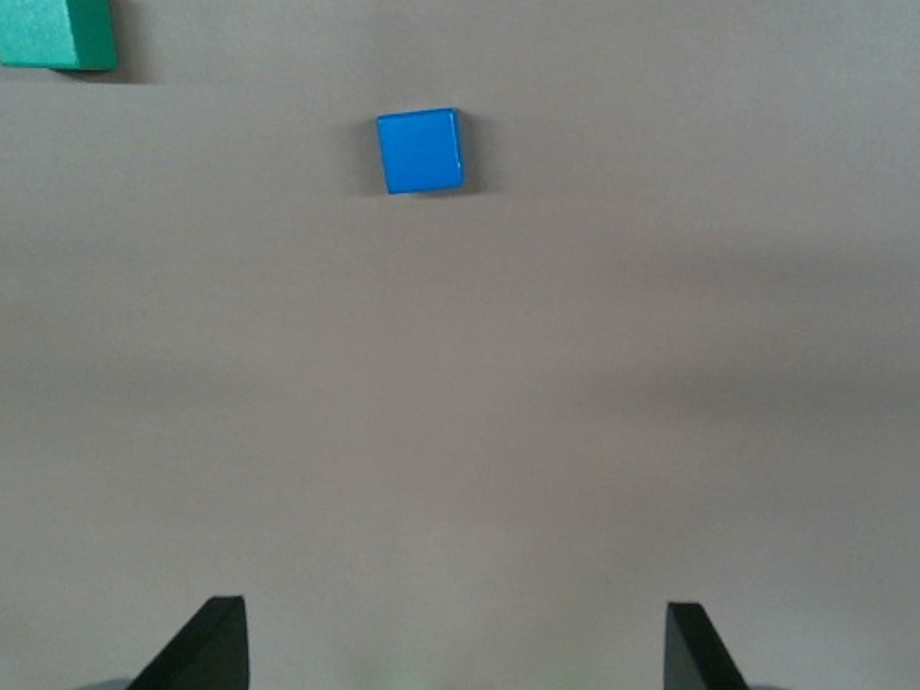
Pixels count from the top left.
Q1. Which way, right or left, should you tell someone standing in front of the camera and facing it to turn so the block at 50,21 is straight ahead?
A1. right

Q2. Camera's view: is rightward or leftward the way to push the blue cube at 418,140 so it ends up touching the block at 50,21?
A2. leftward

